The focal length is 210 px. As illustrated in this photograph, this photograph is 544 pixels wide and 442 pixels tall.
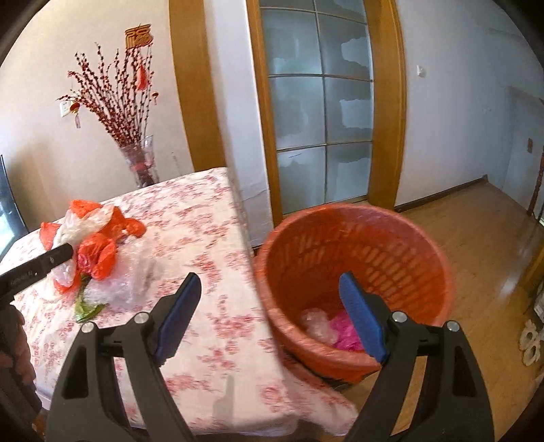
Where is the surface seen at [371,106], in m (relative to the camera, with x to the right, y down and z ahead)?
(0.798, -0.907, 1.327)

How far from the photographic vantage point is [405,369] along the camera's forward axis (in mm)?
42

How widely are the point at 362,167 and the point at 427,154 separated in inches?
25.08

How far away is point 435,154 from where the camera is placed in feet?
4.555

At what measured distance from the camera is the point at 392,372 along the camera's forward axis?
4.2 cm

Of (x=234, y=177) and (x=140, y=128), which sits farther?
(x=234, y=177)

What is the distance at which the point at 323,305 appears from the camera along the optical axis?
0.437 metres

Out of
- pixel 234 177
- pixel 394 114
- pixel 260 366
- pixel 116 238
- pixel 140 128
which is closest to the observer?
pixel 260 366

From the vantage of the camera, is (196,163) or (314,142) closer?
(196,163)

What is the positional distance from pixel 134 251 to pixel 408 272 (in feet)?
1.422

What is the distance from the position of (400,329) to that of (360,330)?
0.019 metres

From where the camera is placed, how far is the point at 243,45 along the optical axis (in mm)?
699

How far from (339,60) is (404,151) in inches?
32.34

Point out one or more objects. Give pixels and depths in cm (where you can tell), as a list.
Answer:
- floral cloth (203, 238): 31.4 cm
- orange basket (357, 245): 38.7 cm
- wood floor (476, 238)
- frosted glass door (323, 112)

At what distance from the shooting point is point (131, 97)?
483mm

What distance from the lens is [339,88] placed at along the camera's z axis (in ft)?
3.930

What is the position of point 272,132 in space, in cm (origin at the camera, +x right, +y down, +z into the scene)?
(0.8, -43.9, 96.1)

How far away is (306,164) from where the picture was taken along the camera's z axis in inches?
57.63
